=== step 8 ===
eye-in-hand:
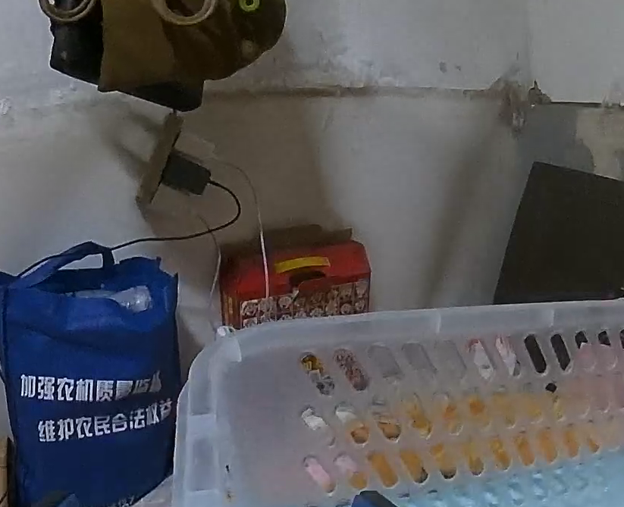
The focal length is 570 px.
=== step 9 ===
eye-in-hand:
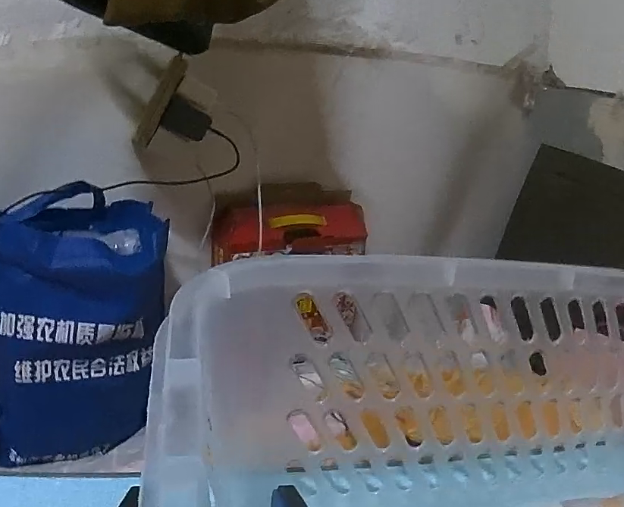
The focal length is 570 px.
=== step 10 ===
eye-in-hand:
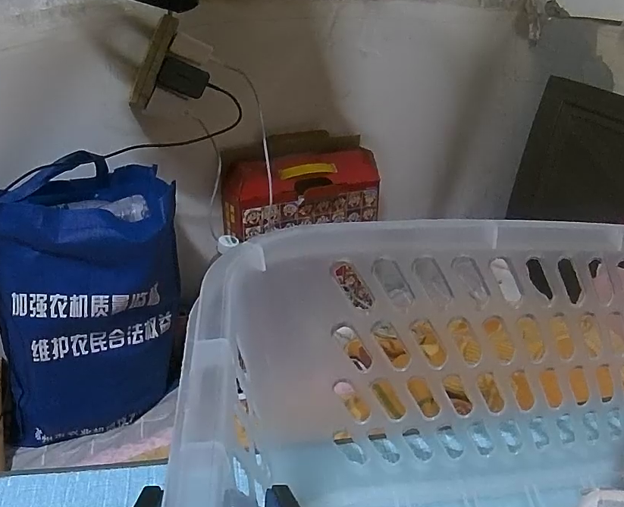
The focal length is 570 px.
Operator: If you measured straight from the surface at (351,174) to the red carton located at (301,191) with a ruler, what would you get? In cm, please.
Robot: ~10.4 cm.
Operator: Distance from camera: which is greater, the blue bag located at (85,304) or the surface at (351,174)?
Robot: The surface at (351,174).
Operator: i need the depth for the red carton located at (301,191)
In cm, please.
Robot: ~89.3 cm.
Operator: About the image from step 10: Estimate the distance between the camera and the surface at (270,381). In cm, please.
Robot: ~20.1 cm.
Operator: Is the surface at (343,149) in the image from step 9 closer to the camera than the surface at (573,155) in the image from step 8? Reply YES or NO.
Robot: YES.
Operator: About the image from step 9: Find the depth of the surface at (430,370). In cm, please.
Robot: ~22.5 cm.
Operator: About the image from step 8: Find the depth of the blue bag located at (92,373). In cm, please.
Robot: ~66.4 cm.
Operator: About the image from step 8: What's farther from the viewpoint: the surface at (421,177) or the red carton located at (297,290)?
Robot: The surface at (421,177).
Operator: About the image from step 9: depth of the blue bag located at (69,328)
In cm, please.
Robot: ~64.6 cm.
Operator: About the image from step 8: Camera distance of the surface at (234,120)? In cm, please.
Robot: ~88.3 cm.
